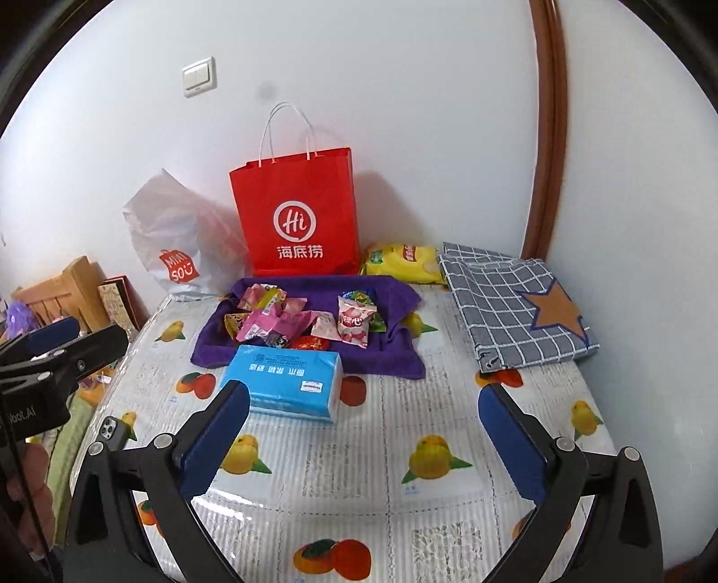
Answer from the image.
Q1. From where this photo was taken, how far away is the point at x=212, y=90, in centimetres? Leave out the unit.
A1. 40.1

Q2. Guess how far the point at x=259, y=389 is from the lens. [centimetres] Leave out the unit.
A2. 31.6

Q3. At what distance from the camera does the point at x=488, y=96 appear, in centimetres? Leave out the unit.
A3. 43.0

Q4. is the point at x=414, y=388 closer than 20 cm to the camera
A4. no

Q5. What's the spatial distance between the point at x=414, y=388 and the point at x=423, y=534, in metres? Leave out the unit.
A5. 0.205

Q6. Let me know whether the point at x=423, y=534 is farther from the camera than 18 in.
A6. no

